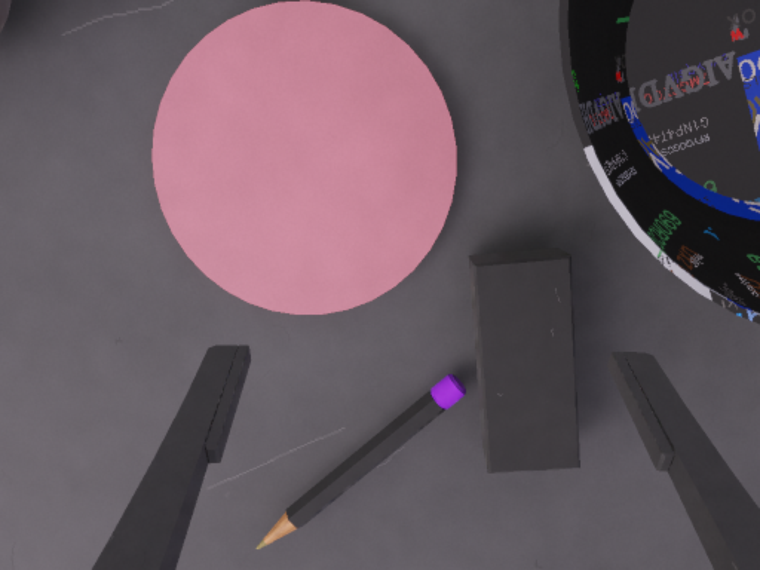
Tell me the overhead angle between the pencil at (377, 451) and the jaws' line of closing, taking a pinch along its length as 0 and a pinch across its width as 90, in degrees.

43

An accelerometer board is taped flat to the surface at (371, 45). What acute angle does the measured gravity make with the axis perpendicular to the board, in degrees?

0

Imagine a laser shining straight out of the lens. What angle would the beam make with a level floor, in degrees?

79

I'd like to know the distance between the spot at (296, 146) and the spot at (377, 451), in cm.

10

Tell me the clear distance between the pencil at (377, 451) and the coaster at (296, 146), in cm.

3

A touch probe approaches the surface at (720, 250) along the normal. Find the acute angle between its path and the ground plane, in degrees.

31

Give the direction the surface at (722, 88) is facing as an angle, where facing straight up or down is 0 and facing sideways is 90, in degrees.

0

